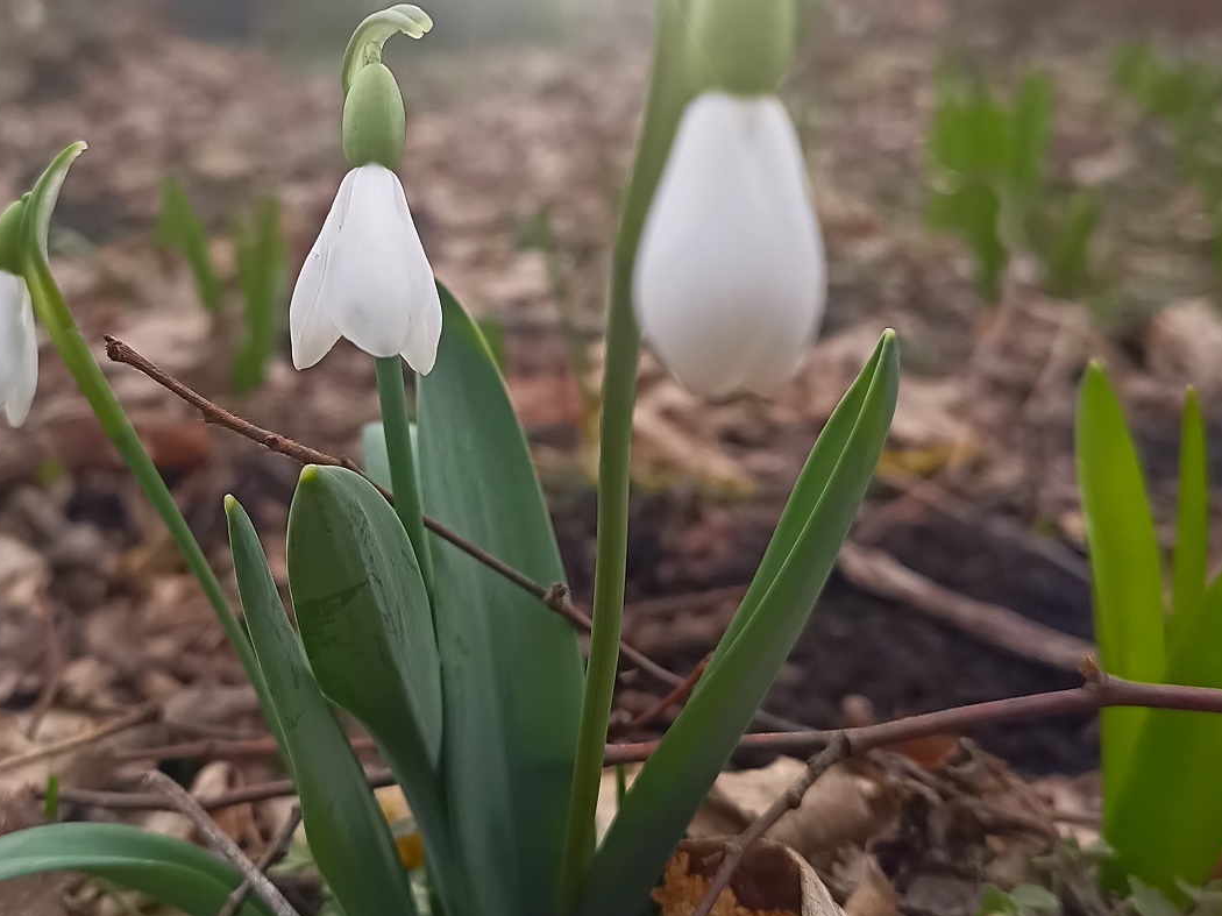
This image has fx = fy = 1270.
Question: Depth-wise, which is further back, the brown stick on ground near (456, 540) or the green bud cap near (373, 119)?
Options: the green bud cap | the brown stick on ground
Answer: the brown stick on ground

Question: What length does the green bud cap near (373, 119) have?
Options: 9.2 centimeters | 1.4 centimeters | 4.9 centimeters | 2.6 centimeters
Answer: 1.4 centimeters

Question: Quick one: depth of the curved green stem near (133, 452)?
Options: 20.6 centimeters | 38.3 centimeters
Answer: 20.6 centimeters

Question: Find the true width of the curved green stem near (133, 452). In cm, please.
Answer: 0.3 centimeters

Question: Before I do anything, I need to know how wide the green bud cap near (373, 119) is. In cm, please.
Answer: 0.9 centimeters

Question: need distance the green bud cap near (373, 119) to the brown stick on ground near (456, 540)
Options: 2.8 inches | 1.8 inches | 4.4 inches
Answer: 2.8 inches

